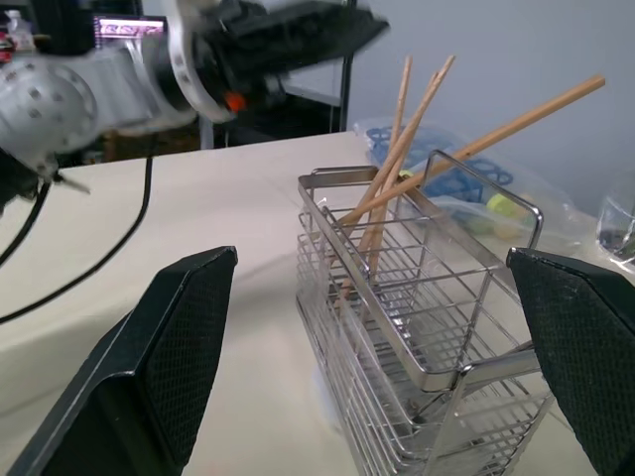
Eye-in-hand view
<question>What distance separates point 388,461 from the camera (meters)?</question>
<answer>0.222</answer>
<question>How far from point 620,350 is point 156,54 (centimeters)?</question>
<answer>27.0</answer>
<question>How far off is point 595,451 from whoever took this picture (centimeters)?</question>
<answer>6.9</answer>
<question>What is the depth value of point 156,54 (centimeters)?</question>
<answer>24.5</answer>
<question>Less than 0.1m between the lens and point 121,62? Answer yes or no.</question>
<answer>No</answer>
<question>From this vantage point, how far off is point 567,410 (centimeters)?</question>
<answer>7.6</answer>
